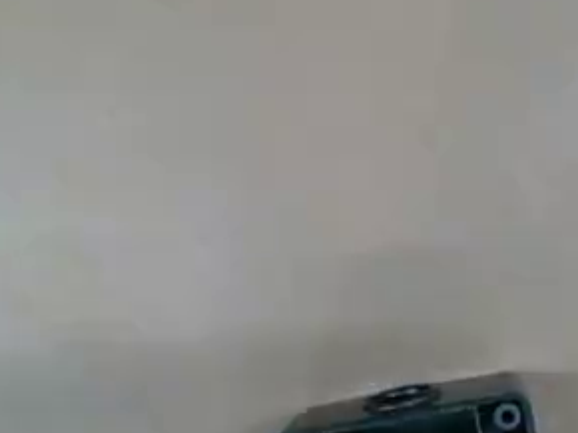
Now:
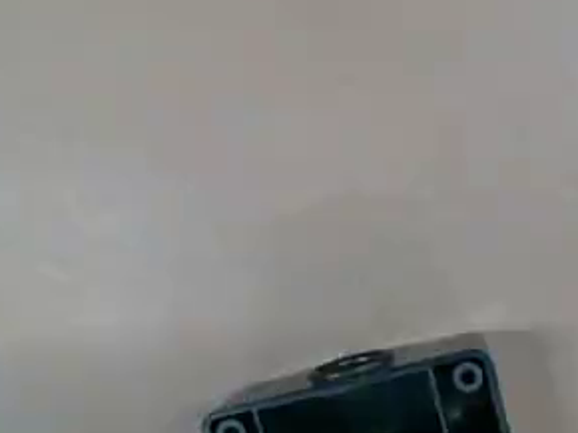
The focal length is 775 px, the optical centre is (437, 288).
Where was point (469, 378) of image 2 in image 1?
[508, 417]
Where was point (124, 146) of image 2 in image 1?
[206, 187]
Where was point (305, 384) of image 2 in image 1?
[362, 414]
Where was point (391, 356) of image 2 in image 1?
[438, 391]
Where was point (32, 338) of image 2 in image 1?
[114, 355]
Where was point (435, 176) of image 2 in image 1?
[485, 229]
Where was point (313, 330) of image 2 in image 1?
[367, 362]
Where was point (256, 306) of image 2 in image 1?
[316, 337]
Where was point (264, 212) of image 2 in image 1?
[328, 253]
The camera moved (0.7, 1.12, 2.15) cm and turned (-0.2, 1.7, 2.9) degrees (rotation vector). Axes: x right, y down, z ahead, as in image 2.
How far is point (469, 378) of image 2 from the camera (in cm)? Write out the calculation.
In image 1: (508, 417)
Lens distortion: small
Corrected for the turn = (508, 417) rotated by (0.2, -1.7, -2.9) degrees = (491, 411)
Disparity in y = 411 - 378 = 33 px
Pixels from centre = 411 - 288 = 123 px
Depth = (focal length * move down - pixels from centre * move ahead) / disparity = (775 * 1.12 - 123 * 2.15) / 33 = (868 - 264.45) / 33 = 603.55 / 33 = 18.3 cm
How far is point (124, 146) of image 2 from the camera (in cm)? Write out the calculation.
In image 1: (206, 187)
Lens distortion: small
Corrected for the turn = (206, 187) rotated by (0.2, -1.7, -2.9) degrees = (176, 196)
Disparity in x = 176 - 124 = 52 px
Pixels from centre = 176 - 437 = -261 px
Depth = (focal length * move right - pixels from centre * move ahead) / disparity = (775 * 0.7 - (-261) * 2.15) / 52 = (542.5 - (-561.15)) / 52 = 1103.65 / 52 = 21.2 cm
